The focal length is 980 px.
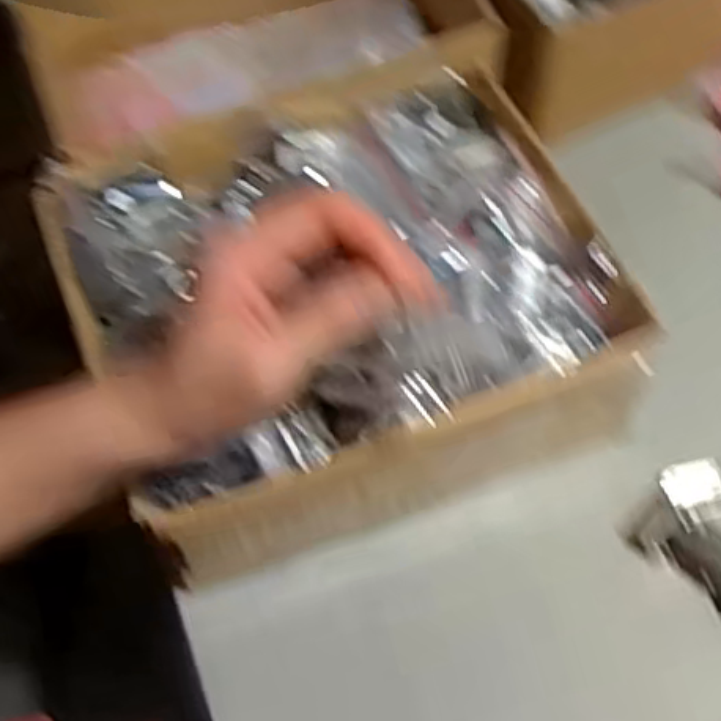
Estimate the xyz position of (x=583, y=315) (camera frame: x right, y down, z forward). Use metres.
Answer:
(0.133, -0.027, 0.578)

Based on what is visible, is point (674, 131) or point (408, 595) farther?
point (674, 131)

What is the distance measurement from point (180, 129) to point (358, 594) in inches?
13.12

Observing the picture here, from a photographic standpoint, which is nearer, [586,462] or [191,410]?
[191,410]

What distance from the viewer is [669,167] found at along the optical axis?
75.9 centimetres

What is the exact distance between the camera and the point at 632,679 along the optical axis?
58.9 centimetres

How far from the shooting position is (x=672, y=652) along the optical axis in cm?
58.7

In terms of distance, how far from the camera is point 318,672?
601 mm

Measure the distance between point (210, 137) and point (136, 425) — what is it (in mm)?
311

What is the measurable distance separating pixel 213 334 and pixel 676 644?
366 millimetres

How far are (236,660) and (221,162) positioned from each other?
33.1 centimetres

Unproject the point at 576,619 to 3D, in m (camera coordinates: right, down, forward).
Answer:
(0.136, 0.162, 0.606)

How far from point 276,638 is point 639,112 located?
1.621 ft

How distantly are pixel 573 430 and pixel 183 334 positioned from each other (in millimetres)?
304

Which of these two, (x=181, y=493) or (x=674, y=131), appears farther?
(x=674, y=131)

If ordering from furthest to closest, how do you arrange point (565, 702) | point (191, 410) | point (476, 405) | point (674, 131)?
1. point (674, 131)
2. point (565, 702)
3. point (476, 405)
4. point (191, 410)

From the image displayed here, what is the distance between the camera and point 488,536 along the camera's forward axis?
0.624 m

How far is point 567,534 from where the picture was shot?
0.618 m

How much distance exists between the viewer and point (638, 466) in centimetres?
62.3

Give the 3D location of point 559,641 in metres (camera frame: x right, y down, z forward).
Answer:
(0.124, 0.176, 0.605)

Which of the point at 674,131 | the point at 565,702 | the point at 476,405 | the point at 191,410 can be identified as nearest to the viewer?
the point at 191,410

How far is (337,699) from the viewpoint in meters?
0.598

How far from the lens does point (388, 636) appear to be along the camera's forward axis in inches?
24.06
